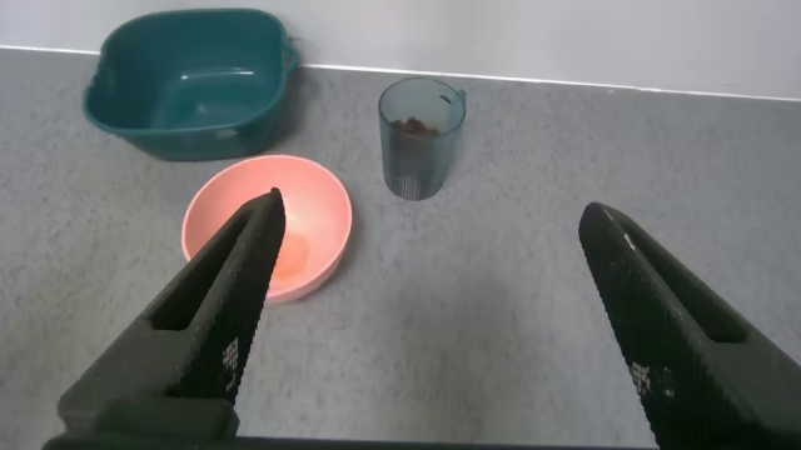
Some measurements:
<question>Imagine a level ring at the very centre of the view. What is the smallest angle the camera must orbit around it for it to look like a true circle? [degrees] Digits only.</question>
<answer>33</answer>
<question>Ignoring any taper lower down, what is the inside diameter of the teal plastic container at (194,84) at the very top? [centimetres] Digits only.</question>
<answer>21.2</answer>
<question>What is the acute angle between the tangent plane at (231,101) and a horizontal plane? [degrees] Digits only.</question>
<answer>7</answer>
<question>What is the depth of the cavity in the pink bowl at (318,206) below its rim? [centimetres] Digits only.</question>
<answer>6.4</answer>
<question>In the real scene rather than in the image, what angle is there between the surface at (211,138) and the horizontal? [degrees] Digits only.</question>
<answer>70</answer>
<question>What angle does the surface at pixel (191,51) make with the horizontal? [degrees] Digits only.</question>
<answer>74</answer>
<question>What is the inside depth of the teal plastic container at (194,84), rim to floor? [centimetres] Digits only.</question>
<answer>8.1</answer>
